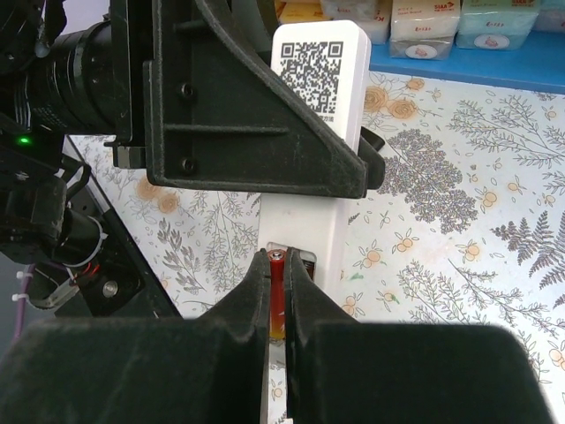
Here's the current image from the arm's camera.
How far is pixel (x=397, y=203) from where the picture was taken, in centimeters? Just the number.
36.9
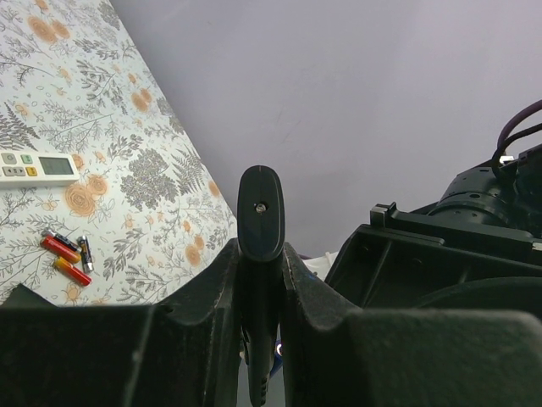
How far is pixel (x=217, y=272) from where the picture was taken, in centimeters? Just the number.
10.2
